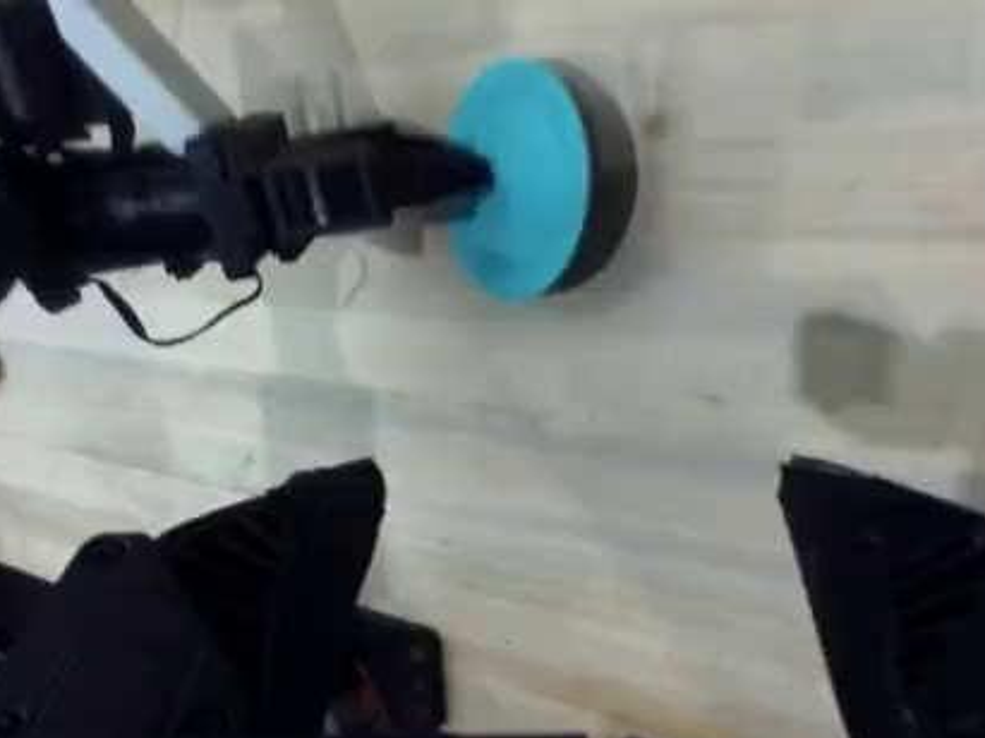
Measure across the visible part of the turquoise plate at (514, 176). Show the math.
Physical size ≈ 10.9 cm
Opposite edges: (524, 298), (554, 60)
Size in pixels = √((554 − 524)² + (298 − 60)²) = 240 px
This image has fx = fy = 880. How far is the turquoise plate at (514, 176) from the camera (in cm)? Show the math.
Distance = focal length × physical size ÷ size in pixels = 880 × 10.9 ÷ 240 = 40.0 cm
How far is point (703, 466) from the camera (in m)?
0.425
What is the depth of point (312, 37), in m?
0.502
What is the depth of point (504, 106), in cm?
42.3
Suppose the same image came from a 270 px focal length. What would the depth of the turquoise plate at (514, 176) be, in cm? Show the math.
Distance = focal length × physical size ÷ size in pixels = 270 × 10.9 ÷ 240 = 12.3 cm
